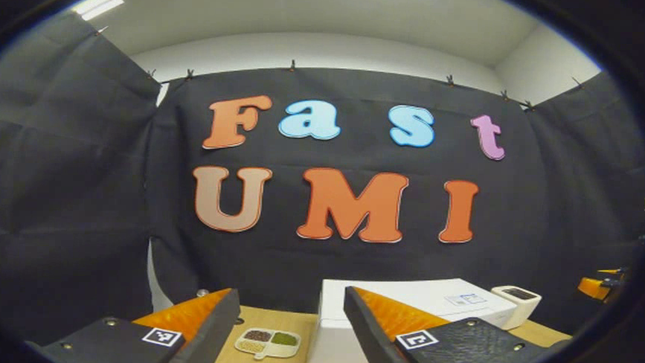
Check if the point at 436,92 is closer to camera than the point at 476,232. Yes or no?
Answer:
No.
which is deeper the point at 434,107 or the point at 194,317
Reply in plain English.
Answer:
I think the point at 434,107.
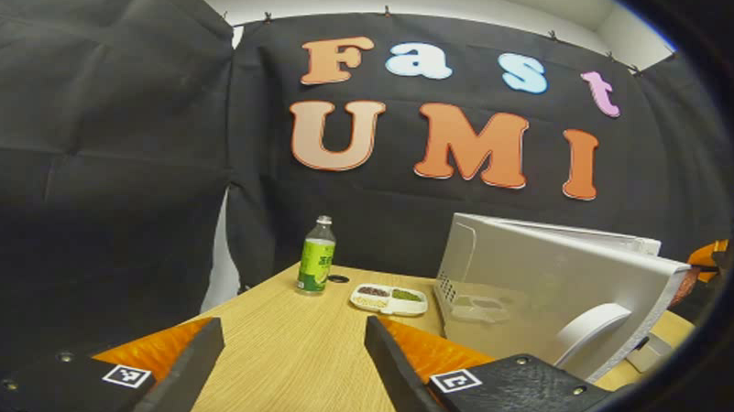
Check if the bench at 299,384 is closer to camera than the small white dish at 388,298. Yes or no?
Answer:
Yes.
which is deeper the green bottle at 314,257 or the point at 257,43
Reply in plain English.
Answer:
I think the point at 257,43.
